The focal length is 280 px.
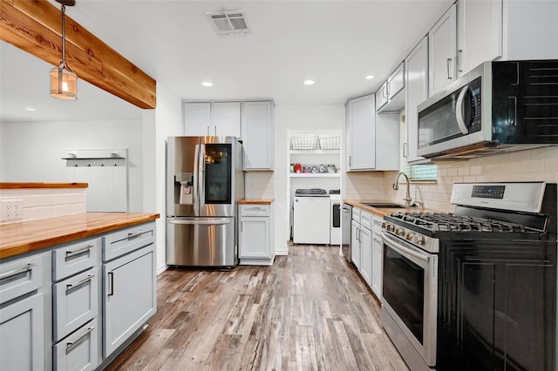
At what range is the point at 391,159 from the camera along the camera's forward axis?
370 cm

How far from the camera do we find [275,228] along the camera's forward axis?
14.8 ft

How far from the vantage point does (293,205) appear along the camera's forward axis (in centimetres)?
537

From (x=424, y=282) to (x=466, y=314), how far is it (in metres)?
0.23

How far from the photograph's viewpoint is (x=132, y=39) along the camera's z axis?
245cm

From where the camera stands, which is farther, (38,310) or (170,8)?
(170,8)

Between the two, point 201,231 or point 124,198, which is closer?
point 201,231

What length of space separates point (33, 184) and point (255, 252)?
103 inches

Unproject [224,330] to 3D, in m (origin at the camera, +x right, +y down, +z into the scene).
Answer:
(-0.43, 1.14, 2.16)

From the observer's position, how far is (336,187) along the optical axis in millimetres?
5777

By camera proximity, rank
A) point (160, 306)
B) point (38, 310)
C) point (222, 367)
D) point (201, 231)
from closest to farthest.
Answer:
1. point (38, 310)
2. point (222, 367)
3. point (160, 306)
4. point (201, 231)

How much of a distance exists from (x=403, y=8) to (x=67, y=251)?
2.56 metres

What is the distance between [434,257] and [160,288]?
274 centimetres

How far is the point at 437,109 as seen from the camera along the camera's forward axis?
191cm

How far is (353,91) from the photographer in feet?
12.5

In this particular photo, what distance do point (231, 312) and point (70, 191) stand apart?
64.5 inches

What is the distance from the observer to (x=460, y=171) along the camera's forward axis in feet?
7.57

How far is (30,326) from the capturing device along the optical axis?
1151mm

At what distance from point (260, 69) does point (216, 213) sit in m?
1.88

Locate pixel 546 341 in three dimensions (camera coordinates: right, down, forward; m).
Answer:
(1.34, 0.78, 1.39)

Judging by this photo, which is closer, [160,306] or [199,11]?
[199,11]

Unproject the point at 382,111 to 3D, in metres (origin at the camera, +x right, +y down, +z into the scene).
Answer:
(1.36, -0.98, 3.64)

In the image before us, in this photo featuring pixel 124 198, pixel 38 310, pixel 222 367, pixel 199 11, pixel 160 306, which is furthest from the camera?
pixel 124 198
